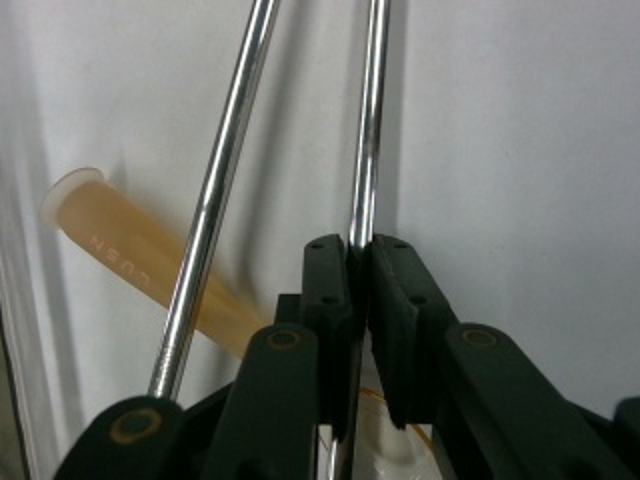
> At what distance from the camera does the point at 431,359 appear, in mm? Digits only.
71
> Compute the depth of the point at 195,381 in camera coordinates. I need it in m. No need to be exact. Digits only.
0.13
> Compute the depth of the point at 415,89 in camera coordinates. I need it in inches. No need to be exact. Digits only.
4
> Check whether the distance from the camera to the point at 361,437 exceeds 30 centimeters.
No.
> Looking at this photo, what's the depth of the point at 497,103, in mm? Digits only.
99
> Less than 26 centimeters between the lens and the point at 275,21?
Yes.
